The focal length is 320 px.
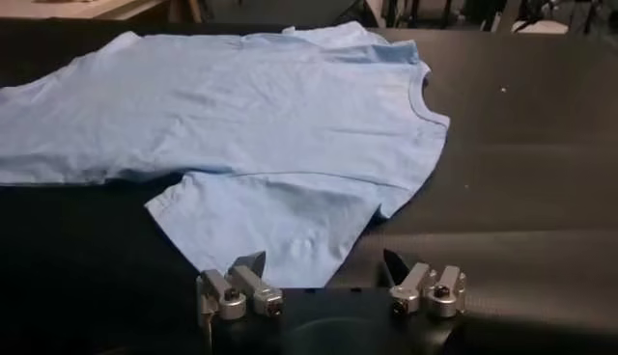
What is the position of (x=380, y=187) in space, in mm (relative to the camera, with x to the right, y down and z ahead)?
(62, 4, 284)

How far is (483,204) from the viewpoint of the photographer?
270 millimetres

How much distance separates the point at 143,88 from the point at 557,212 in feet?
1.638

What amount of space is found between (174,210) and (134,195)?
0.052 m

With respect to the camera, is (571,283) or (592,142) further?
(592,142)

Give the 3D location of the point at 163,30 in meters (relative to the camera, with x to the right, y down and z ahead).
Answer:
(-0.296, -0.306, 0.632)

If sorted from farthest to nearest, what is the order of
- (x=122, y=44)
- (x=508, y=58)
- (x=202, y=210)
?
(x=122, y=44) > (x=508, y=58) > (x=202, y=210)

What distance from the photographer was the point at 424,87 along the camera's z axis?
16.84 inches

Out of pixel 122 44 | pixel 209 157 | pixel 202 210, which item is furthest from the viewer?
pixel 122 44

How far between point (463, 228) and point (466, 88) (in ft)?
0.832

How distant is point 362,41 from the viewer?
1.800 feet

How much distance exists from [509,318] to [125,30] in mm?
776

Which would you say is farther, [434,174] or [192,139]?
[192,139]

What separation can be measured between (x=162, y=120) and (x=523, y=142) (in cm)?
40.4

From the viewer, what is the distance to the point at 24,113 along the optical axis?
0.387m

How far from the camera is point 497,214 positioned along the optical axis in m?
0.262

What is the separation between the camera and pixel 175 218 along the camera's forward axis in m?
0.261

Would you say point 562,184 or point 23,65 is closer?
point 562,184

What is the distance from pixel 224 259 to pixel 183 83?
31.3 cm

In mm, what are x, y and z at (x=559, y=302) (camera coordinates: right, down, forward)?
(162, 78, 206)

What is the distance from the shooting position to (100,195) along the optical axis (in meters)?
0.289

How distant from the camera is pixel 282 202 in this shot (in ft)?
0.911

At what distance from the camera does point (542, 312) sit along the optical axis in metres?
0.201
